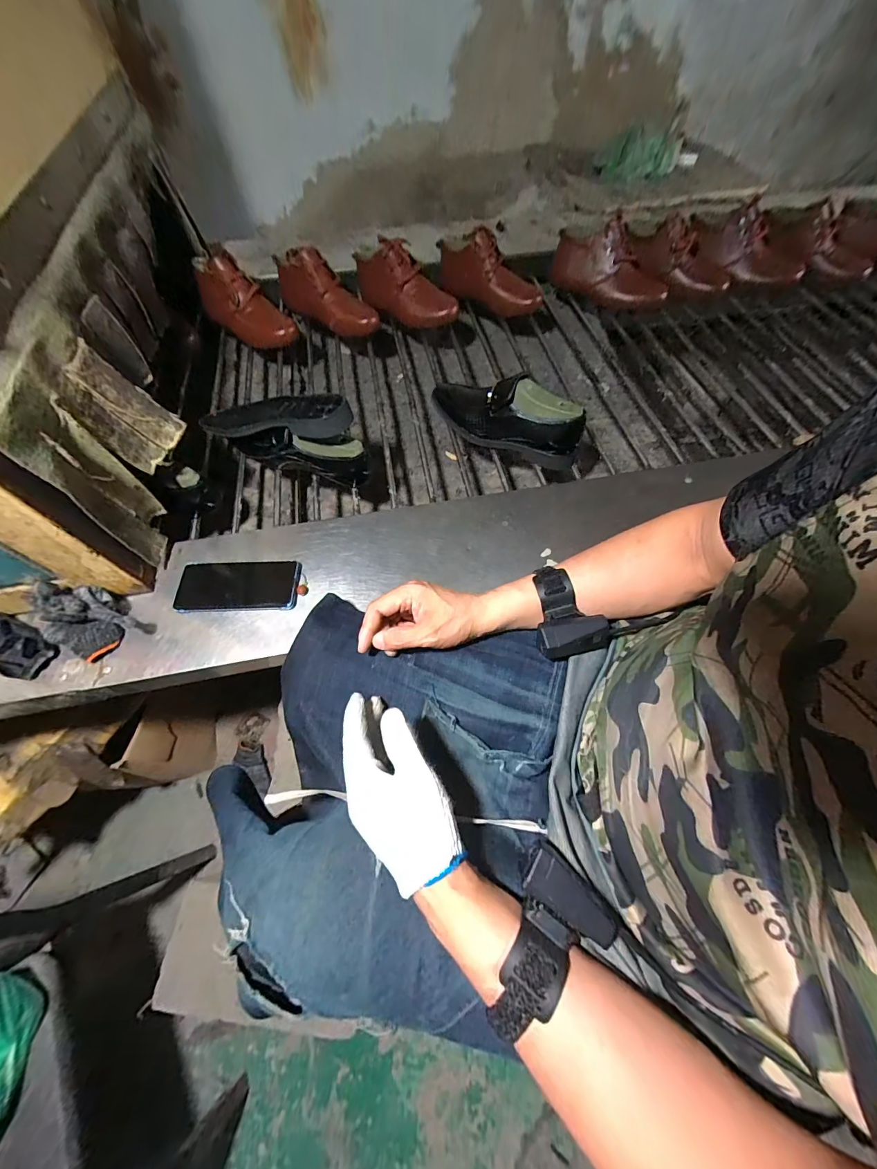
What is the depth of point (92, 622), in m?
0.439
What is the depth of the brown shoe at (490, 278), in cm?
89.5
